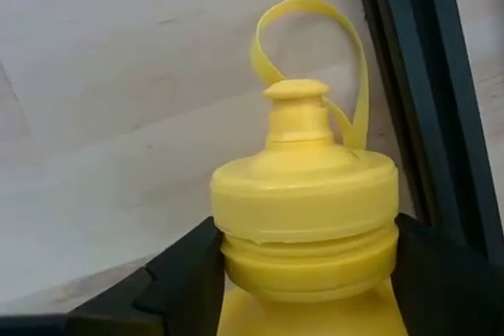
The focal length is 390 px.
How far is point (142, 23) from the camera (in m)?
0.124
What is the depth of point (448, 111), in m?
0.120
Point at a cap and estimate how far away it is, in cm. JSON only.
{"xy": [304, 203], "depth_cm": 7.8}
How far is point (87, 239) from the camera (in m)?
0.136
